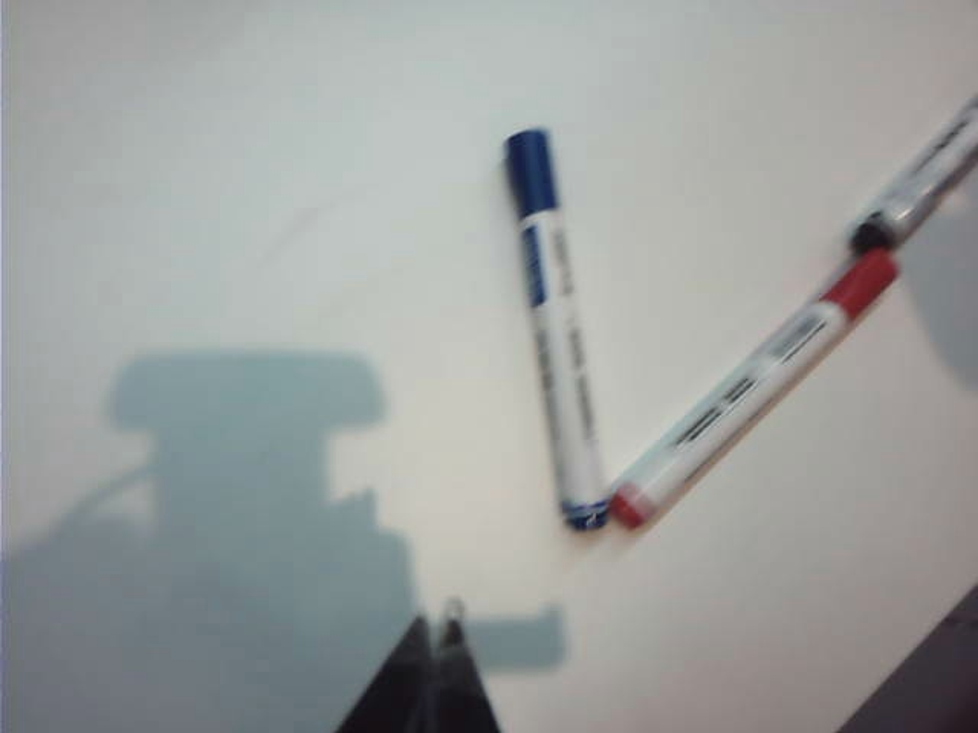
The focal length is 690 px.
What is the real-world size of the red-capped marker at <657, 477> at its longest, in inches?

About 5.8 in, I think.

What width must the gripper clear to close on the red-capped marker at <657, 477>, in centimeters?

Somewhere near 1.6 cm.

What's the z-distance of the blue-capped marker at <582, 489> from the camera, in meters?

Roughly 0.243 m from the viewpoint.

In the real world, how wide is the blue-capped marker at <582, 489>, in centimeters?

Looks like 1.5 cm.

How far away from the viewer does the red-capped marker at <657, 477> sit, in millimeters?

Its depth is about 244 mm.

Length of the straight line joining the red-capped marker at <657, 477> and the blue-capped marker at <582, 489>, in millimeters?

Straight line: 27 mm.

